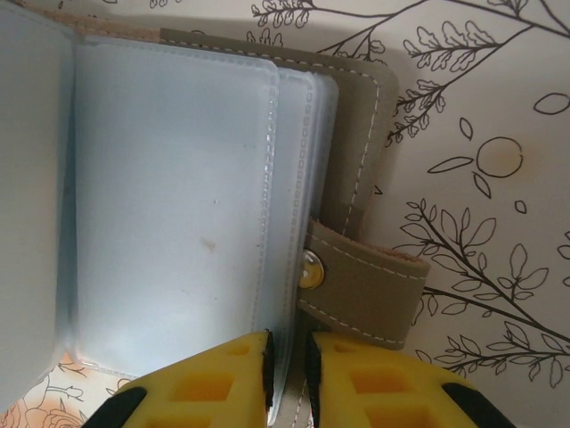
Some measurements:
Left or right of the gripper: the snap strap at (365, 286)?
Right
